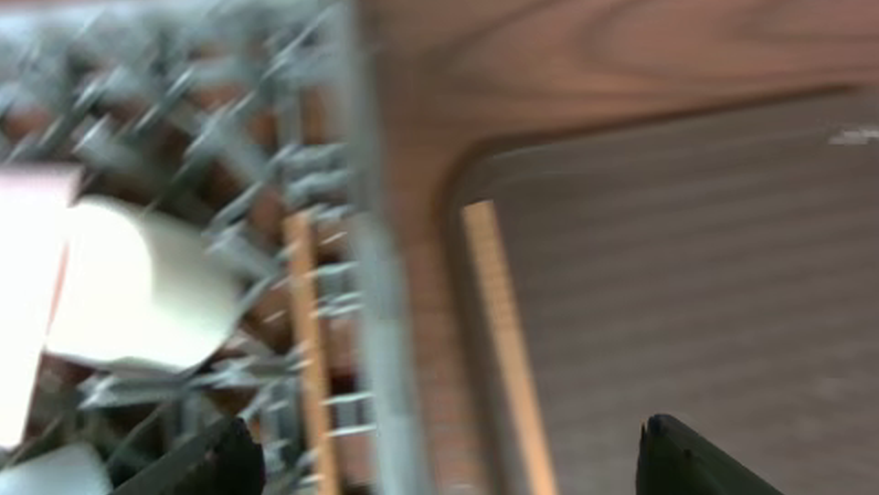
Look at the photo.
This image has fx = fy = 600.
Q: What's the spacing between the jaw tips and the brown tray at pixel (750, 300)?
[A] 18.0 cm
[B] 45.9 cm
[C] 11.3 cm
[D] 28.7 cm
A: D
